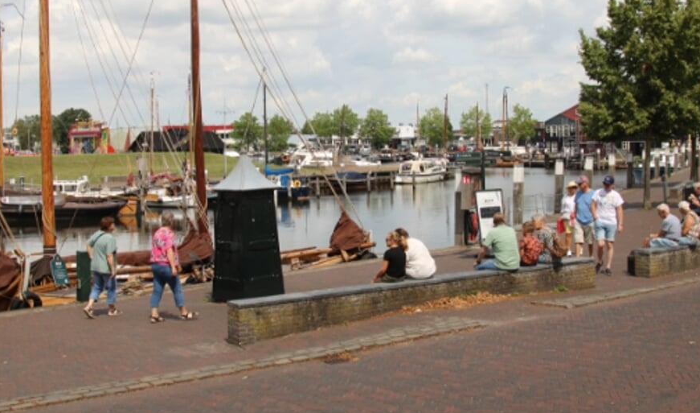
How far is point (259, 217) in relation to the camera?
43.0ft

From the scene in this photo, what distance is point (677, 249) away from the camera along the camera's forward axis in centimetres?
1538

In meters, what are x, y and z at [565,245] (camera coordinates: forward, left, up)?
(16.37, -4.24, -0.76)

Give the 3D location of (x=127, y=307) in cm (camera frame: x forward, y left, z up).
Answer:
(1331, 354, -160)

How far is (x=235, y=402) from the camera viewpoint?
769 centimetres

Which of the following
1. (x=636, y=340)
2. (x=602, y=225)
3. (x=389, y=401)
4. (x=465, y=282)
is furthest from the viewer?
(x=602, y=225)

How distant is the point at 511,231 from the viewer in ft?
42.6

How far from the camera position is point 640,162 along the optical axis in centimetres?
6547

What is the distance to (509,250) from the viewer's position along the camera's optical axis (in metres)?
12.9

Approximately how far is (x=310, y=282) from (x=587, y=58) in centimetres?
1939

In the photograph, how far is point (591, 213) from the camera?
617 inches

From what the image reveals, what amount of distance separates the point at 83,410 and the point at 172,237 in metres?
4.28

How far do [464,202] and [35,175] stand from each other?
212 feet

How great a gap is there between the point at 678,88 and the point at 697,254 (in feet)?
51.6

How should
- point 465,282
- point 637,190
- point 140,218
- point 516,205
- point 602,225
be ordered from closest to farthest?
1. point 465,282
2. point 602,225
3. point 516,205
4. point 637,190
5. point 140,218

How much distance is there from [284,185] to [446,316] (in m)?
56.7

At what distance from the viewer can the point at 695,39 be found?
1146 inches

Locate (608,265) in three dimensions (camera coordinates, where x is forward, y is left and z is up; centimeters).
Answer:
(1522, -474, -107)

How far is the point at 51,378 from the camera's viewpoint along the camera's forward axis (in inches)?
343

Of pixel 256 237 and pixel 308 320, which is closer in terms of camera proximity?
pixel 308 320

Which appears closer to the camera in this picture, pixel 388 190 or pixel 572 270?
pixel 572 270

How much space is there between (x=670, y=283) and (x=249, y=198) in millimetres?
7179

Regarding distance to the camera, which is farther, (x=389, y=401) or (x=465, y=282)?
(x=465, y=282)
